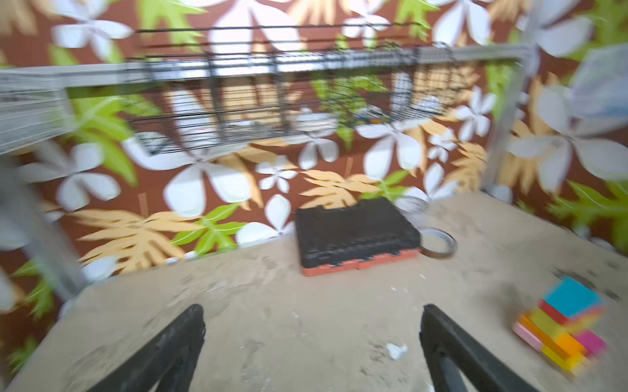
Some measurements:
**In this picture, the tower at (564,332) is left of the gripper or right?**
Right.

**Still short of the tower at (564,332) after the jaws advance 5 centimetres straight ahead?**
Yes.

